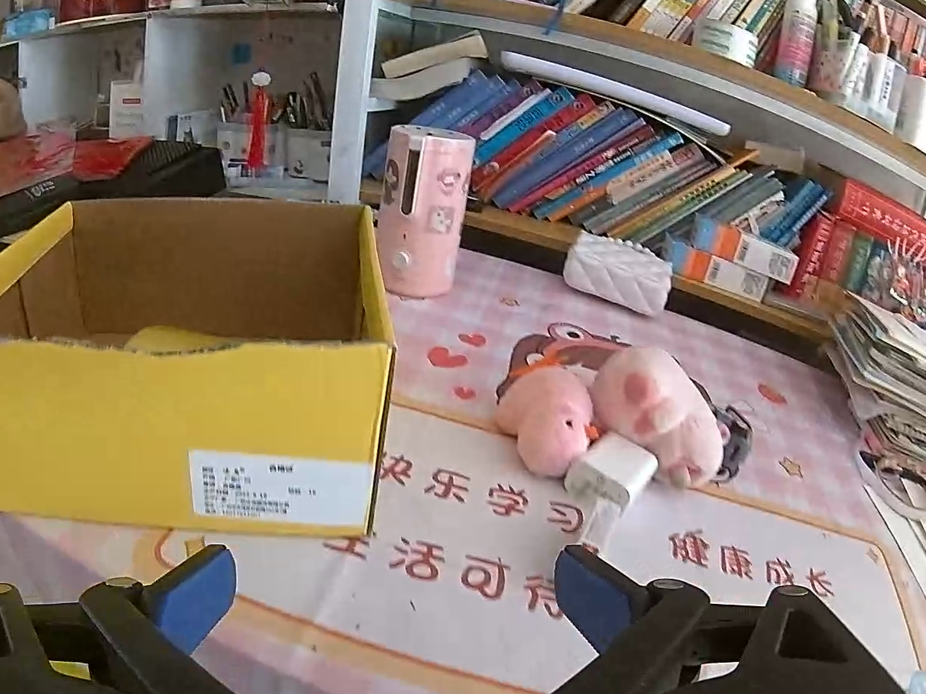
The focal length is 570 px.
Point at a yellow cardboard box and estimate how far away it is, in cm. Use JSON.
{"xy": [159, 429], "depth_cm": 24.2}
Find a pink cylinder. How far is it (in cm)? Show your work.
Position in the image: (424, 209)
Endpoints: (379, 207), (463, 219)
Span in the image = √((463 − 379)² + (219 − 207)²) = 85 px
True span ≈ 8.1 cm
Distance from the camera = focal length × true span ÷ span in the image = 570 × 8.1 ÷ 85 = 54.3 cm
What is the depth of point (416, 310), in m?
0.53
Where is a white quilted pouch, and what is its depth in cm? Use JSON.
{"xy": [620, 272], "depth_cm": 58.0}
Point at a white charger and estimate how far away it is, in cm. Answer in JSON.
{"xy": [610, 474], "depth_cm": 32.4}
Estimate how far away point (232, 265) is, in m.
0.41
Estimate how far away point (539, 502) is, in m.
0.34
